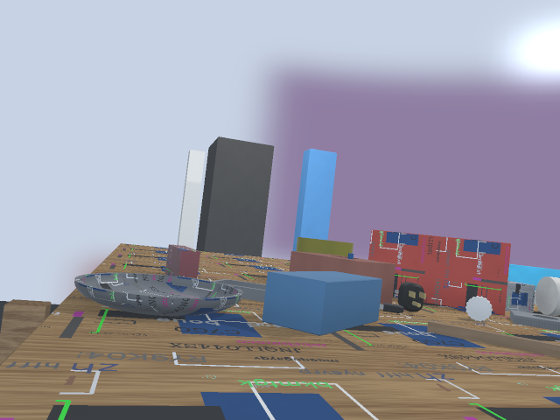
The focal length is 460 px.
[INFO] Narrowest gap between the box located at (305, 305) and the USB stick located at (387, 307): 7 cm
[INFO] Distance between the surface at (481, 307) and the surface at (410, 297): 8 cm
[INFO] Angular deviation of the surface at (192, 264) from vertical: 0°
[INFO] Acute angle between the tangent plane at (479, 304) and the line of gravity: 0°
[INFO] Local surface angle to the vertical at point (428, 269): 0°
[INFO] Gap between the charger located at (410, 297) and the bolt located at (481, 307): 5 cm
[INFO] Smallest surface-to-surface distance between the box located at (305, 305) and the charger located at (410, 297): 9 cm
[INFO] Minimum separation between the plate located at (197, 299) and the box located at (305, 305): 2 cm
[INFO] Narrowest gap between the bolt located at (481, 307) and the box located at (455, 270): 6 cm
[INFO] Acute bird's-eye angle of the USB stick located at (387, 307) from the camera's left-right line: 11°
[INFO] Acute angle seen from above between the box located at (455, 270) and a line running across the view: 26°
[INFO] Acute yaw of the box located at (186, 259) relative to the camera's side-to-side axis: 68°
